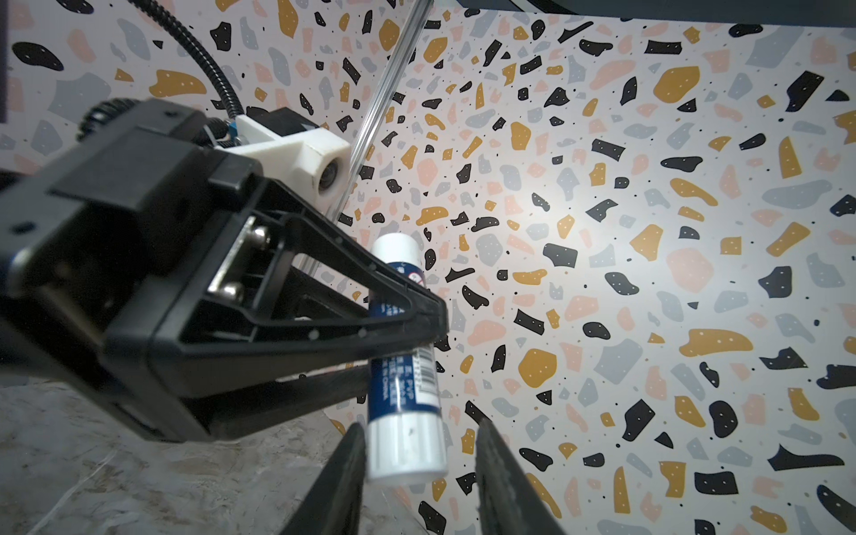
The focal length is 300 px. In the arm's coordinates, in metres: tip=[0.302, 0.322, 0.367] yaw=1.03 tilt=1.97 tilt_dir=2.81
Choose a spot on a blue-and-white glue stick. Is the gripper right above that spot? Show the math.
Blue-and-white glue stick: at (405, 420)
Where the gripper would land: (417, 436)
Offset right in the image ≈ -0.006 m
Offset up in the image ≈ -0.004 m
Image right, in the arm's axes = (cos(yaw), sin(yaw)) = (cos(1.03), sin(1.03)) = (0.515, 0.857)
Image up, in the arm's axes = (-sin(yaw), cos(yaw)) = (-0.857, 0.515)
Move = offset right · image right + offset up · image up = -0.006 · (0.515, 0.857) + (-0.004) · (-0.857, 0.515) = (0.000, -0.007) m
New position = tip + move = (0.302, 0.322) + (0.000, -0.007) = (0.302, 0.315) m
Length of the move = √(0.000² + (-0.007)²) = 0.007 m
Lined up (within 0.02 m)? 0.007 < 0.02, so yes
